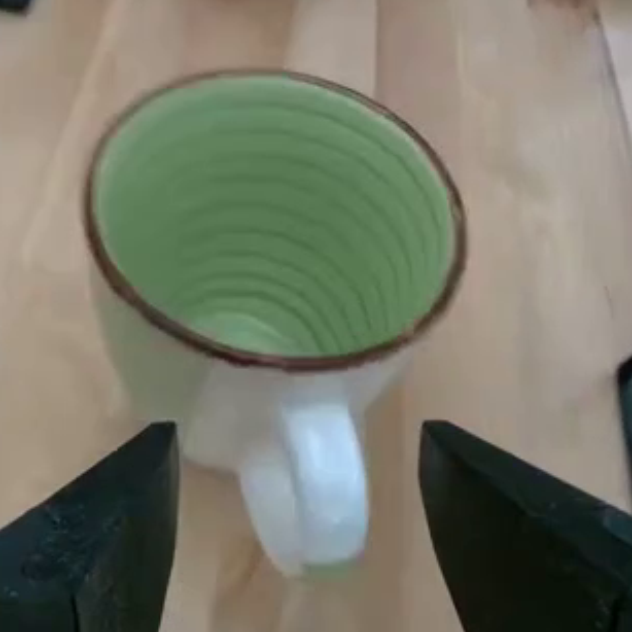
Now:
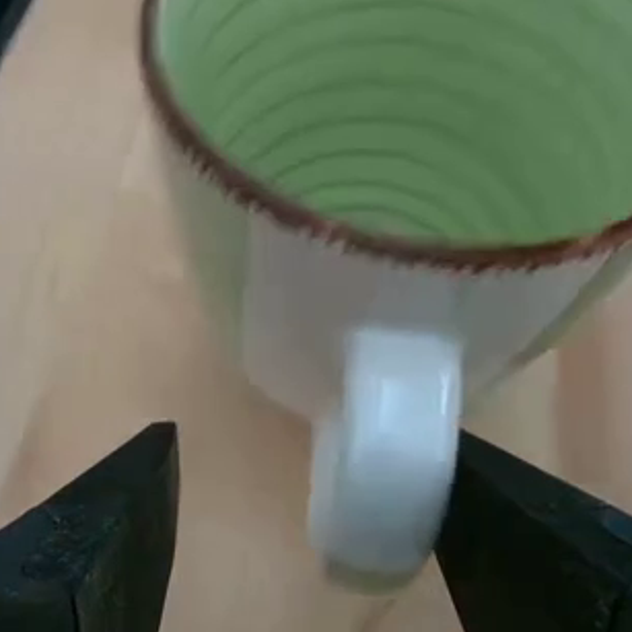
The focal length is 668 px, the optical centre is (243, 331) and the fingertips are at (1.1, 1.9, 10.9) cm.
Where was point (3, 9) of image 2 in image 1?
out of view
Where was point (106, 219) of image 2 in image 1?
[10, 286]
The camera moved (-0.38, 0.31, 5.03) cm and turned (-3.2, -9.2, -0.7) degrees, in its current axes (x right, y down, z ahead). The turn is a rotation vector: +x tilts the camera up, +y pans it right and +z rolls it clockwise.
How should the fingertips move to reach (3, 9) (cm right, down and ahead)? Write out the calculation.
Same point in image 1: out of view, so can't triangulate
Estimated depth ≈ 25.2 cm
Right of the camera ≈ -9.2 cm
Down from the camera ≈ -12.3 cm
Offset = (right, down, depth) - fingertips = (-9.2, -12.3, 25.2) - (1.1, 1.9, 10.9) = (-10.3, -14.2, 14.3) cm
Between the fingers? no
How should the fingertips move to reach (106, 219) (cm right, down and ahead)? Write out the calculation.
Same point in image 1: (10, 286)
Lens distortion: small
Corrected for the turn = (10, 286) rotated by (3.2, 9.2, 0.7) degrees = (125, 249)
Disparity in y = 249 - 219 = 30 px
Pixels from centre = 249 - 331 = -82 px
Depth = (focal length * move down - pixels from centre * move ahead) / disparity = (668 * 0.31 - (-82) * 5.03) / 30 = (207.08 - (-412.46)) / 30 = 619.54 / 30 = 20.7 cm
Right of the camera = (x - centre x) * depth / focal length = (106 - 243) * 20.7 / 668 = -4.2 cm
Down from the camera = (y - centre y) * depth / focal length = (219 - 331) * 20.7 / 668 = -3.5 cm
Offset = (right, down, depth) - fingertips = (-4.2, -3.5, 20.7) - (1.1, 1.9, 10.9) = (-5.3, -5.4, 9.8) cm
Between the fingers? no
